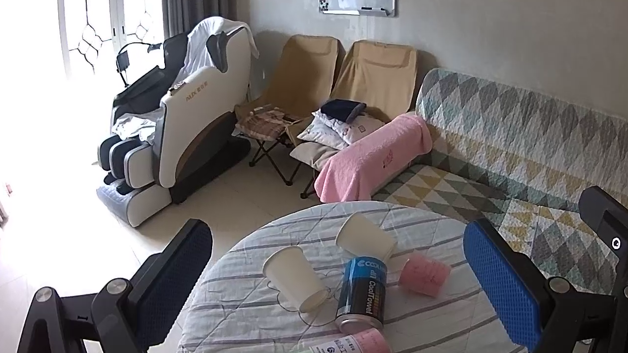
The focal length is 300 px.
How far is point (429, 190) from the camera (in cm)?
125.7
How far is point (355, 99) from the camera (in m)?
1.847
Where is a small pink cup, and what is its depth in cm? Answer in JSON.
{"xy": [424, 275], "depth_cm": 39.9}
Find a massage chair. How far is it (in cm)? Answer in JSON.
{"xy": [185, 120], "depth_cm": 159.7}
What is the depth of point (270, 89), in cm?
226.2
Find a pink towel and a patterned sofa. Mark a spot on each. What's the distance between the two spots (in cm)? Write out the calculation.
Pink towel: pixel (372, 159), depth ~ 115.6 cm
Patterned sofa: pixel (540, 154), depth ~ 112.8 cm
Difference across the image ~ 77.1 cm
Depth difference = 115.6 - 112.8 = 2.8 cm
Distance = sqrt(difference across the image**2 + depth difference**2) = sqrt(77.1**2 + 2.8**2) = 77.2 cm
